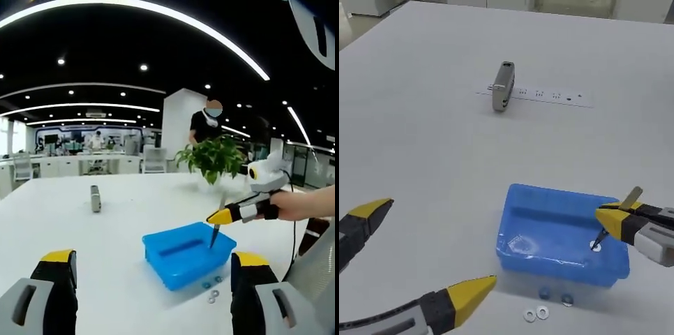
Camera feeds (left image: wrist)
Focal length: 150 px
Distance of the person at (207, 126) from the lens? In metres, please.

Roughly 1.666 m.

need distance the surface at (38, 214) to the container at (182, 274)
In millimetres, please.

~501 mm

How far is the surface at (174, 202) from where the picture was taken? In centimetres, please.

The depth is 62.2 cm.

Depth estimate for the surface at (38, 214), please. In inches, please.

Its depth is about 13.5 in.

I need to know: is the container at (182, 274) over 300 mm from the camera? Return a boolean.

false

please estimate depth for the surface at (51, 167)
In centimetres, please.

199.8 cm from the camera.

